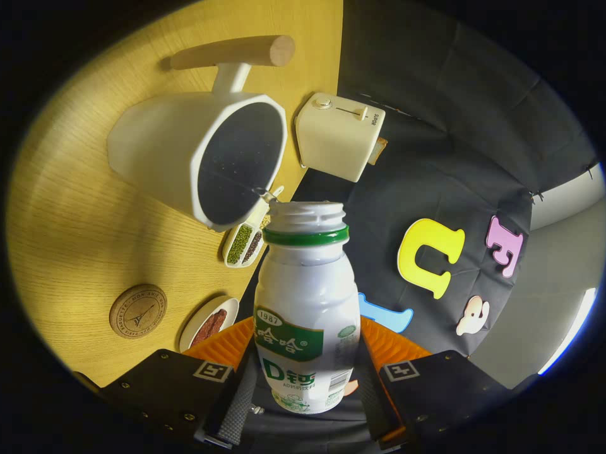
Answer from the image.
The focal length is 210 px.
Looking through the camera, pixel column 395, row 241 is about 773 mm away.
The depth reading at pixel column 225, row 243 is 373 mm.
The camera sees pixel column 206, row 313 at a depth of 344 mm.
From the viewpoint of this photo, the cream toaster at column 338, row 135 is 345 mm away.
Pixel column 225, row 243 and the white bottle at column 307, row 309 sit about 326 mm from each other.
